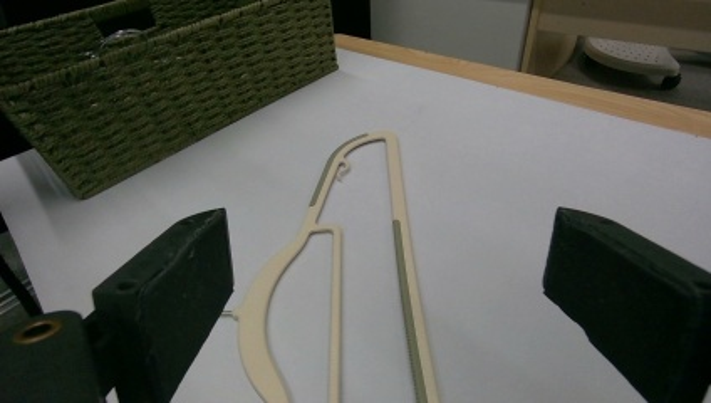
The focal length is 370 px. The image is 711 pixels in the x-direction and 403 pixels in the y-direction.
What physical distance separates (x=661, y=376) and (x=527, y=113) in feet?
1.267

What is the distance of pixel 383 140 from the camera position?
1.295 feet

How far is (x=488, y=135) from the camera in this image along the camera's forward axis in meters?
0.380

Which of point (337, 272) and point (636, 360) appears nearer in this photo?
point (636, 360)

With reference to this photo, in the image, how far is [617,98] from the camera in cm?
44.1

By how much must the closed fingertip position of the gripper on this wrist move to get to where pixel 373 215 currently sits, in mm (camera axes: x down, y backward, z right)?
(6, -201, 7)

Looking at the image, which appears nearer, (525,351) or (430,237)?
(525,351)

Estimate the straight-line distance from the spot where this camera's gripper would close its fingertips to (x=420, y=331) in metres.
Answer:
0.143

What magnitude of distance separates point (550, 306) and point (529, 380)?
54 mm

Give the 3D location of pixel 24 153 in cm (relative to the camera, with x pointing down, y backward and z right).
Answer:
(-6.2, -47.2, -43.1)

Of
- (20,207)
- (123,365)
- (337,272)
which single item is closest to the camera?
(123,365)

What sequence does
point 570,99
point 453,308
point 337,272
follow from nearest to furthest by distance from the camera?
point 453,308 → point 337,272 → point 570,99

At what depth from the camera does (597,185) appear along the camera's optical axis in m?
0.309

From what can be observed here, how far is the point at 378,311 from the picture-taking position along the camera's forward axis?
246 millimetres

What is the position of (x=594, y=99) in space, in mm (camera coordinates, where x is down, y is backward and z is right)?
(-124, -443, 294)

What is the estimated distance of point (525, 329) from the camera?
225 millimetres

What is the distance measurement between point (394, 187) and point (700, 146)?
279 millimetres

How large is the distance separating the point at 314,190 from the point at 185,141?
0.617 feet

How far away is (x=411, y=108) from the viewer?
0.439 m

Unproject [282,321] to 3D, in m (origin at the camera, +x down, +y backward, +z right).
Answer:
(0.082, -0.248, -0.049)

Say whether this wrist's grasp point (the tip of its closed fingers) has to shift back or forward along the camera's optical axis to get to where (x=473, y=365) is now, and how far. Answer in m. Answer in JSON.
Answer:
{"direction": "forward", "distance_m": 0.100}

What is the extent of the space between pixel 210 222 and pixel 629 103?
20.18 inches

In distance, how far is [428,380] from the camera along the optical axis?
8.16 inches

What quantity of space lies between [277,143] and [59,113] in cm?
20.3

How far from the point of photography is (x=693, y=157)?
0.320 m

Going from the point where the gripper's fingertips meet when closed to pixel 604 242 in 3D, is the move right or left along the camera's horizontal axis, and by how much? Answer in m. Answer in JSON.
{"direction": "right", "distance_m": 0.044}

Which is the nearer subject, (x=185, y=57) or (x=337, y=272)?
(x=337, y=272)
